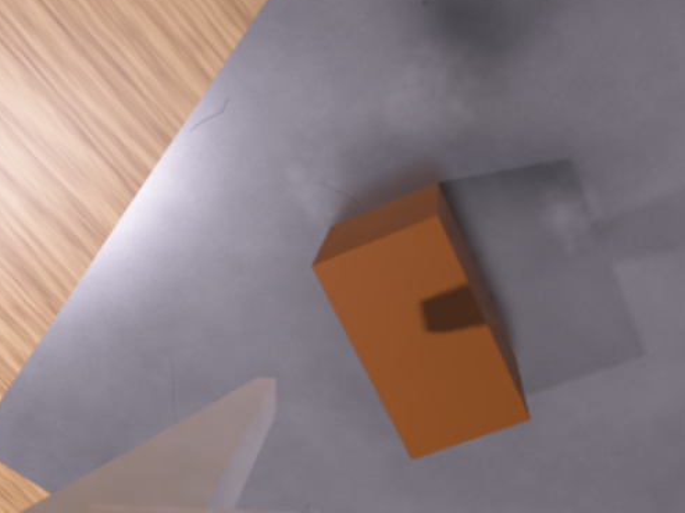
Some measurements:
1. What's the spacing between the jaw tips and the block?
approx 32 millimetres
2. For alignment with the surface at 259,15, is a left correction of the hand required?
Yes
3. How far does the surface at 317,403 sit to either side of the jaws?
Roughly 50 millimetres left for the surface at 317,403.
